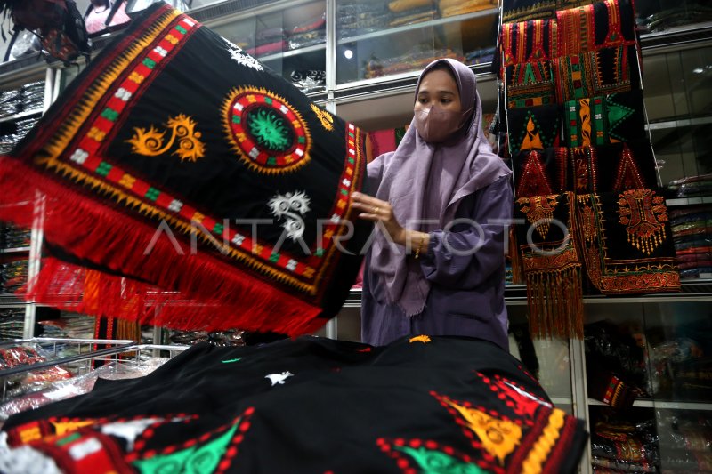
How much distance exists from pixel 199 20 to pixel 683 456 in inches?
130

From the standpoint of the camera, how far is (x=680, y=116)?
5.48 ft

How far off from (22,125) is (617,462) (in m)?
4.16

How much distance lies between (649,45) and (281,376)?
199cm

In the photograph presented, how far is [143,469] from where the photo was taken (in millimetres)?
310

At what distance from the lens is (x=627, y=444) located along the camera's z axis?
5.09 ft

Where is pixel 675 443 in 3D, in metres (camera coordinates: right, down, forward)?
(1.29, 0.83, 1.52)

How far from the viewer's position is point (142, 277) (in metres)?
0.60

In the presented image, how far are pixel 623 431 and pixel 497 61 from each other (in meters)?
1.70

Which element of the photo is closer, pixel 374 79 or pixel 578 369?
pixel 578 369

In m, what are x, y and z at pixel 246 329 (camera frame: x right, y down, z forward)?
(-0.20, 0.17, 0.68)

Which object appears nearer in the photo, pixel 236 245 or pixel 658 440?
pixel 236 245

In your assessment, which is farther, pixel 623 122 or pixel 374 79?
pixel 374 79

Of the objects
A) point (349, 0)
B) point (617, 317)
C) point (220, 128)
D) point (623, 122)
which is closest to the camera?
point (220, 128)

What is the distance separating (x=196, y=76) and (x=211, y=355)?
1.73ft

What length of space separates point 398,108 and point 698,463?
2.04 meters

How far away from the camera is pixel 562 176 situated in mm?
1446

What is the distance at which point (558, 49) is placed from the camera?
1512 millimetres

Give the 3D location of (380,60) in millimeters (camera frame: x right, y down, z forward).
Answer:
(138, -997, 2115)

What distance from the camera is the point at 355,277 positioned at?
76 centimetres

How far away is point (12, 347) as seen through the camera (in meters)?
1.01

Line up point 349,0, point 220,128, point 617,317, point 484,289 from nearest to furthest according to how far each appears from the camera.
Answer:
point 220,128, point 484,289, point 617,317, point 349,0

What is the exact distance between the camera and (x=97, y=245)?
0.55 metres
